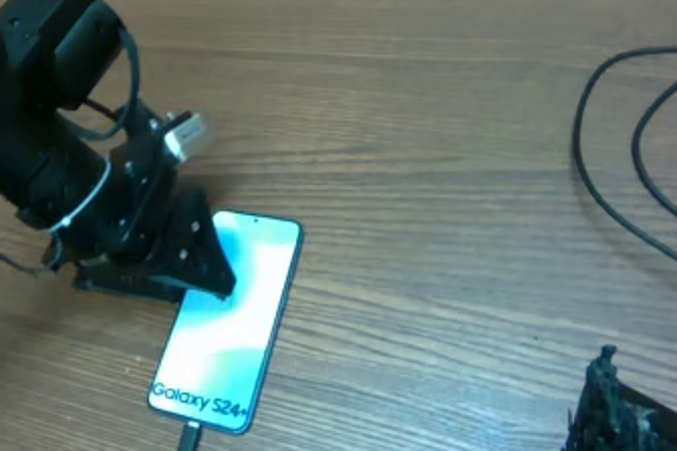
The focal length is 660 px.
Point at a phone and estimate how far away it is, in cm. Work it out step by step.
Pixel: (212, 369)
Edges: (196, 419), (254, 216)
Size in the image = √((254 - 196)² + (419 - 216)²) = 211 px
Actual size ≈ 15.3 cm
Distance = focal length × actual size / size in the image = 660 × 15.3 / 211 = 47.9 cm
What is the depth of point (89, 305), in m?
0.507
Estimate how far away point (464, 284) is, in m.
0.453
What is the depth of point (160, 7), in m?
0.678
